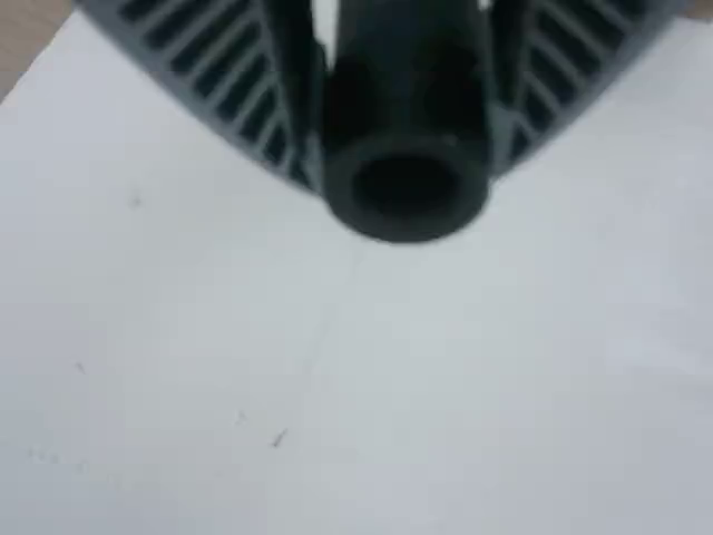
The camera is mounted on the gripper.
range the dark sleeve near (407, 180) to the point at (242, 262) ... 0.17 m
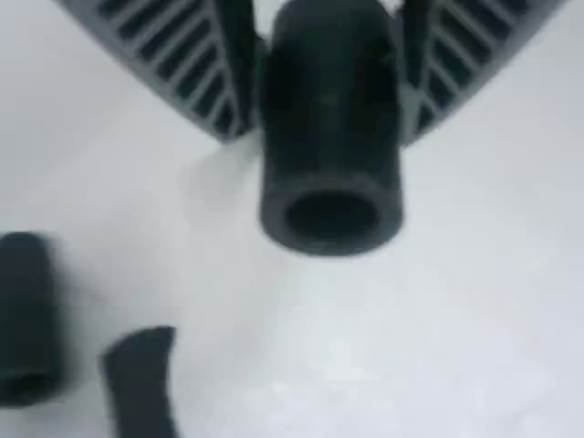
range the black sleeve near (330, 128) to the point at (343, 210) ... 0.02 m
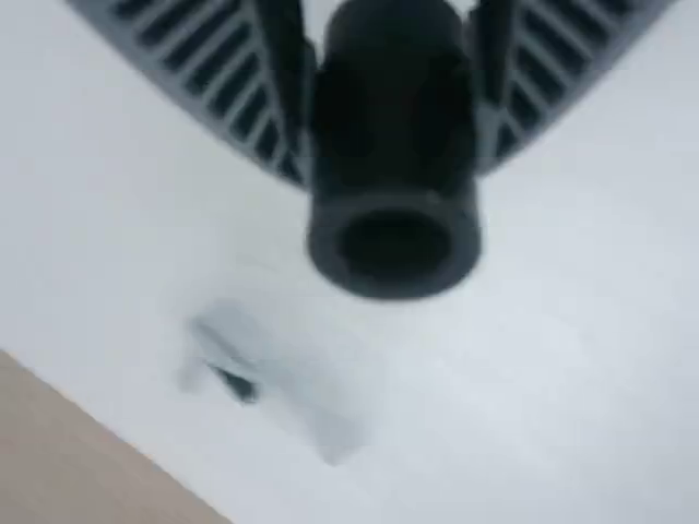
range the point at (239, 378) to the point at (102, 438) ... 0.06 m
